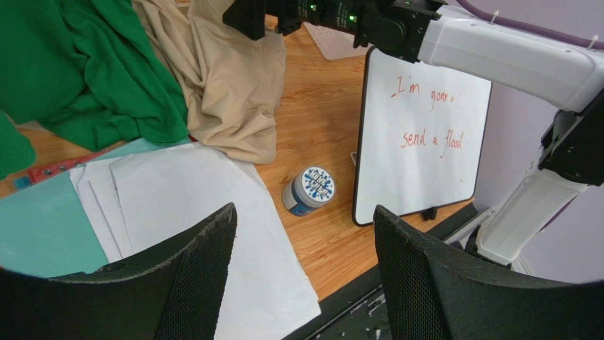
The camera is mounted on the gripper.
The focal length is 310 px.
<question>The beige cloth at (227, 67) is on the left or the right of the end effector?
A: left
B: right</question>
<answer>A</answer>
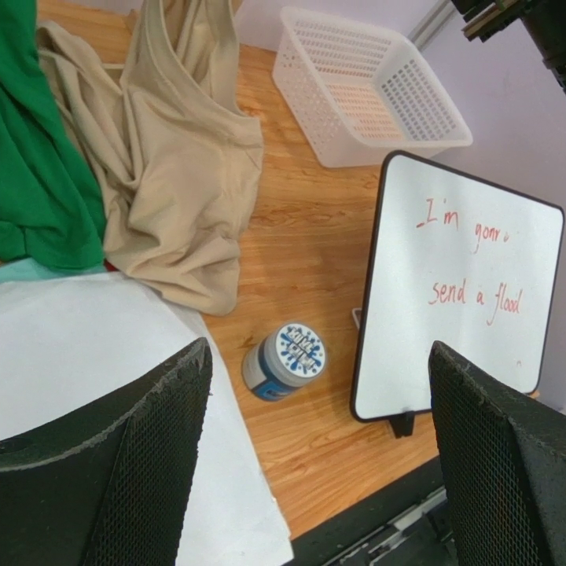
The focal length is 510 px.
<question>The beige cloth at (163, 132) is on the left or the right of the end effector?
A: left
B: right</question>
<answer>A</answer>
